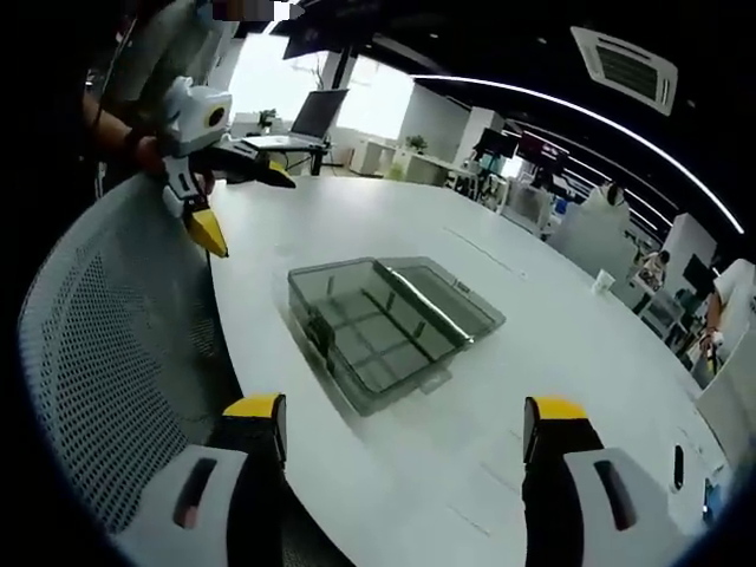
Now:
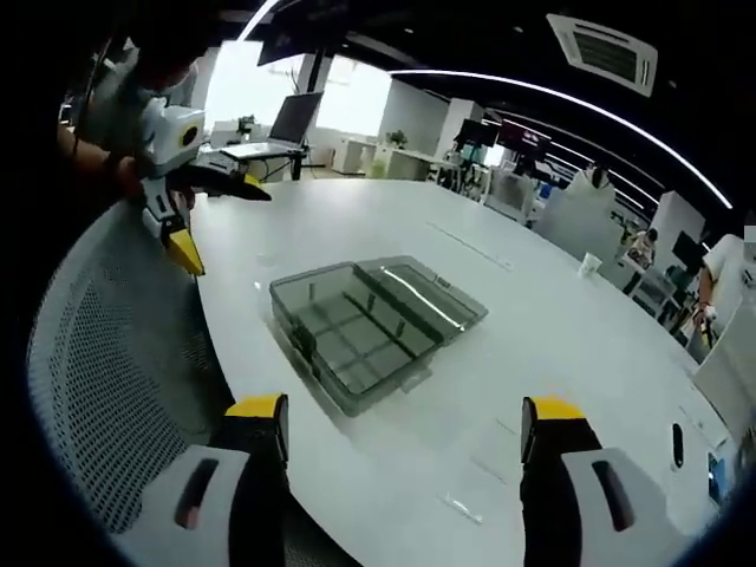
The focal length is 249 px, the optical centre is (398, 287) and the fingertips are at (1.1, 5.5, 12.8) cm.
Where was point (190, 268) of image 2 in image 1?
[213, 249]
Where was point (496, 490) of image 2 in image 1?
[506, 500]
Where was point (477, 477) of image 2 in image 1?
[488, 486]
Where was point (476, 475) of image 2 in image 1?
[488, 484]
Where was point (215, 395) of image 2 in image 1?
[222, 384]
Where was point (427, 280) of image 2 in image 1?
[446, 283]
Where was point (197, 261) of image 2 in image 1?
[221, 242]
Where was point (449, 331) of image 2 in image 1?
[468, 336]
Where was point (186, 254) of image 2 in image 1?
[209, 234]
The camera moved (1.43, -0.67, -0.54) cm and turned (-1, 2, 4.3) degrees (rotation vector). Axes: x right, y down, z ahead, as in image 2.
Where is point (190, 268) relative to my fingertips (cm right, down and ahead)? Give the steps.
Match in image 1: (213, 249)
Lens distortion: too large to triangulate
Estimated depth ≈ 16.3 cm
Right of the camera ≈ -18.4 cm
Down from the camera ≈ -1.6 cm
Offset = (right, down, depth) - fingertips = (-18.4, -1.6, 16.3) - (1.1, 5.5, 12.8) = (-19.5, -7.1, 3.5) cm
Is that point where the fingertips would close? no
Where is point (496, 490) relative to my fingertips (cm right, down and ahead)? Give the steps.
Match in image 1: (506, 500)
Lens distortion: too large to triangulate
Estimated depth ≈ 15.4 cm
Right of the camera ≈ 8.8 cm
Down from the camera ≈ 18.3 cm
Offset = (right, down, depth) - fingertips = (8.8, 18.3, 15.4) - (1.1, 5.5, 12.8) = (7.7, 12.8, 2.6) cm
Is that point where the fingertips would close? no
